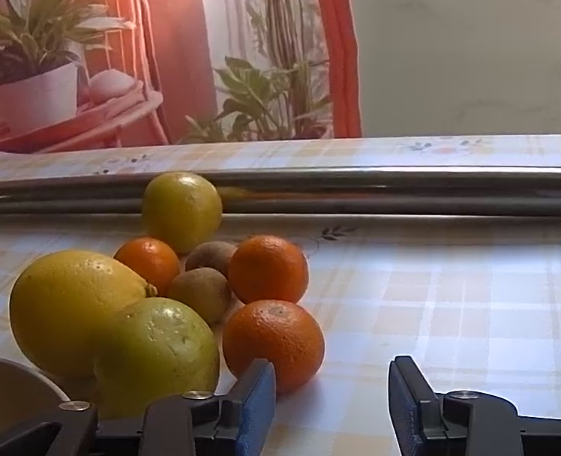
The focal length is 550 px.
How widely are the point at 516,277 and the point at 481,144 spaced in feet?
0.632

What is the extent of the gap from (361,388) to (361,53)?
4.093 ft

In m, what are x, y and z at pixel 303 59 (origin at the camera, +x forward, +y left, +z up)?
(1.128, -0.044, 0.349)

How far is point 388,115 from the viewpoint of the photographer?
138.8cm

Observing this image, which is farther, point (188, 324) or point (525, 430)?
point (188, 324)

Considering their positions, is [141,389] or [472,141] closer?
[141,389]

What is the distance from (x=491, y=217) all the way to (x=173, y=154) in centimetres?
29.9

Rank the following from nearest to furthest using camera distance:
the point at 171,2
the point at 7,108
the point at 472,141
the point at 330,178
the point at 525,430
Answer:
the point at 525,430, the point at 330,178, the point at 472,141, the point at 7,108, the point at 171,2

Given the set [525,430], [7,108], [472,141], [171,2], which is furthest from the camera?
[171,2]

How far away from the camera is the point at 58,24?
0.781m

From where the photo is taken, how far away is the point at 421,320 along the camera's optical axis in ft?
0.759

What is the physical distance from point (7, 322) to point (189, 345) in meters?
0.155

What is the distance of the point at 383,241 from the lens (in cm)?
29.4

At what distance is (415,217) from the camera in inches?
12.21

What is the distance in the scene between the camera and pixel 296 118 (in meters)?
1.152

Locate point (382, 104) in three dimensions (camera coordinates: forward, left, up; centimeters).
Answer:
(137.9, -25.3, 31.3)

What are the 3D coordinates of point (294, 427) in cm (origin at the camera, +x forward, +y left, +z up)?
(19.0, -0.4, -7.1)

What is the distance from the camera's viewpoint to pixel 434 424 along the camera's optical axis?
96 mm

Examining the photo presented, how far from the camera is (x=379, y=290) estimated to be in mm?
257

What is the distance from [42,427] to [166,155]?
432mm

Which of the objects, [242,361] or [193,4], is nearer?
[242,361]

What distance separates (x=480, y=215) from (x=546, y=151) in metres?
0.130

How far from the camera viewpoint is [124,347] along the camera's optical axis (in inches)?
7.36
